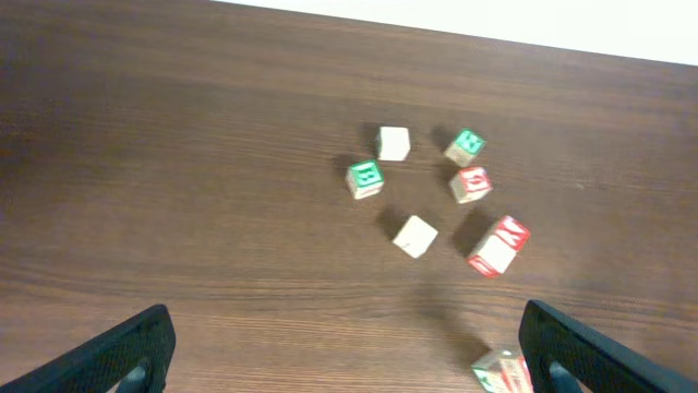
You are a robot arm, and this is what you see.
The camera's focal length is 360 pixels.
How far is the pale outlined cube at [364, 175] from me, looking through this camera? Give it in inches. 15.6 inches
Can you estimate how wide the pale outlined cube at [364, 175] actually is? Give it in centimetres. 3.9 centimetres
